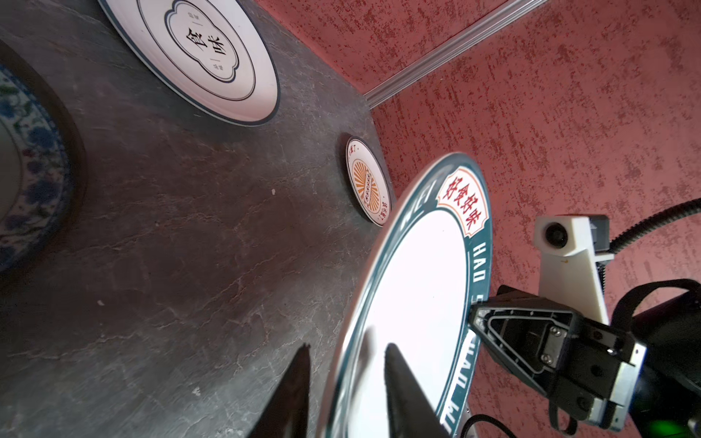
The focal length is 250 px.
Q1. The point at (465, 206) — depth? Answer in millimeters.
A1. About 152 mm.

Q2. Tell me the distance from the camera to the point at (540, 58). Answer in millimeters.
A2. About 576 mm.

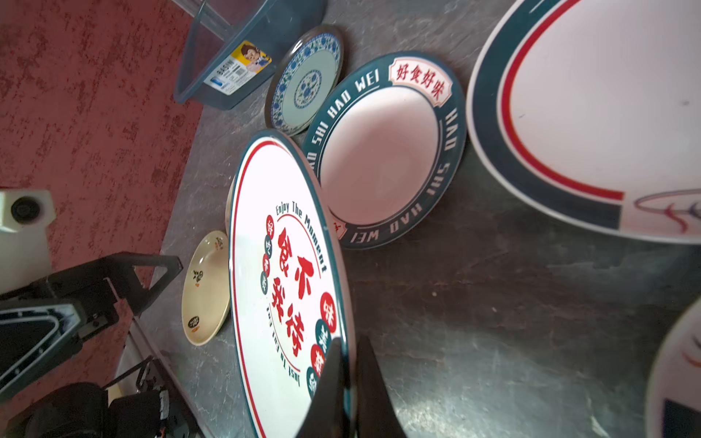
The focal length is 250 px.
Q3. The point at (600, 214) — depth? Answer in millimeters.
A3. About 126 mm.

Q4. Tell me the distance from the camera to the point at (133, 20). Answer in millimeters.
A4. About 557 mm.

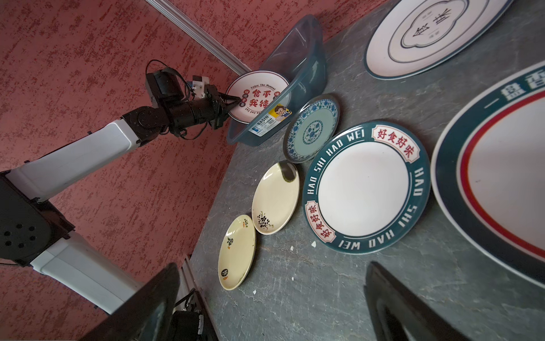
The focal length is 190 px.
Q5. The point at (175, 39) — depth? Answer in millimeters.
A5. About 696 mm.

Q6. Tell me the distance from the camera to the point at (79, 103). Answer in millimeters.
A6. About 560 mm.

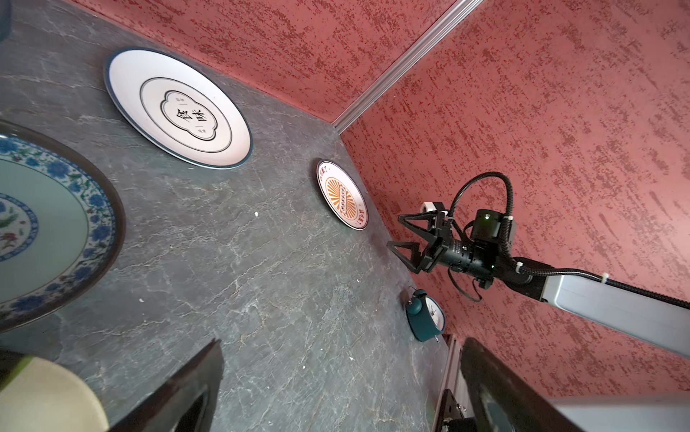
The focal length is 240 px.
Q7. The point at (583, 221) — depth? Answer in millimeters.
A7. About 570 mm.

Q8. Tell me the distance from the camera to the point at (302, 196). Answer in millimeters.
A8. About 474 mm.

